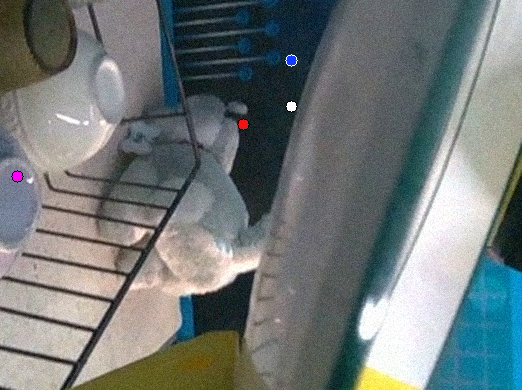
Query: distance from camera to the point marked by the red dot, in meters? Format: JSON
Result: {"answer_m": 0.786}
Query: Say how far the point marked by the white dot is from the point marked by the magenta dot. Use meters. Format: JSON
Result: {"answer_m": 0.494}
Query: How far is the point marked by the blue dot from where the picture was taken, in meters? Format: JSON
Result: {"answer_m": 0.758}
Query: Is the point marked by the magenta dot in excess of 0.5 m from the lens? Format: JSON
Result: {"answer": false}
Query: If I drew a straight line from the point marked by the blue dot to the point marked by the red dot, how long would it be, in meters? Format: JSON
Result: {"answer_m": 0.105}
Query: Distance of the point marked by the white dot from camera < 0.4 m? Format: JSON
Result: {"answer": false}
